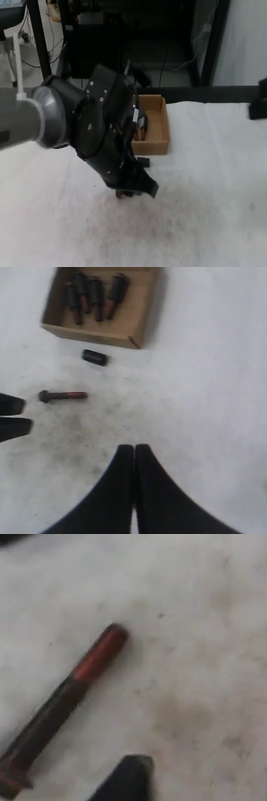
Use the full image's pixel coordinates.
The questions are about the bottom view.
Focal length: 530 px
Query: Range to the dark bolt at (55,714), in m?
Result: 0.199
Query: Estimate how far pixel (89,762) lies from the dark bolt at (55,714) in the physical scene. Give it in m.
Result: 0.023
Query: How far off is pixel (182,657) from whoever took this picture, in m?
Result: 0.218
